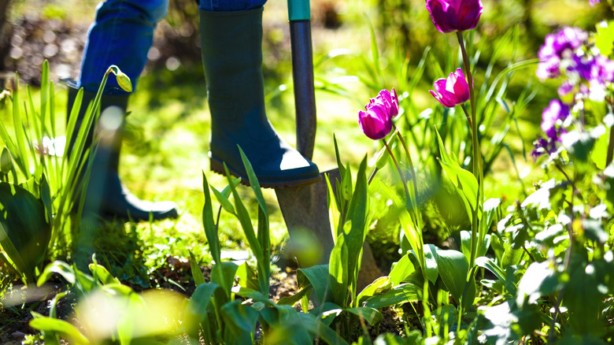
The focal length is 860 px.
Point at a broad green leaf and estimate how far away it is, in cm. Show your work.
Location: (357, 224)
Edge pixels: (354, 294), (365, 156)
Size in the image = √((365 − 354)² + (294 − 156)²) = 138 px
Physical size ≈ 23.1 cm
Distance from the camera = focal length × physical size / size in the image = 860 × 23.1 / 138 = 144.0 cm
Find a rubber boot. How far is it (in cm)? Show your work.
Location: (244, 102)
Edge pixels: (216, 12), (271, 186)
Size in the image = √((271 − 216)² + (186 − 12)²) = 182 px
Physical size ≈ 37.6 cm
Distance from the camera = focal length × physical size / size in the image = 860 × 37.6 / 182 = 177.7 cm
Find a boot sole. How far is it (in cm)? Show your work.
Location: (262, 183)
Edge pixels: (210, 168), (319, 180)
Size in the image = √((319 − 210)² + (180 − 168)²) = 110 px
Physical size ≈ 22.3 cm
Distance from the camera = focal length × physical size / size in the image = 860 × 22.3 / 110 = 174.3 cm
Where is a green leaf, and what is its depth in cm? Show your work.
Location: (245, 220)
Edge pixels: (224, 164), (260, 259)
Size in the image = √((260 − 224)² + (259 − 164)²) = 102 px
Physical size ≈ 16.3 cm
Distance from the camera = focal length × physical size / size in the image = 860 × 16.3 / 102 = 137.4 cm
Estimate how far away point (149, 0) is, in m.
1.844
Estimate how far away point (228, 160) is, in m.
1.792
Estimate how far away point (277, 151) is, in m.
1.762
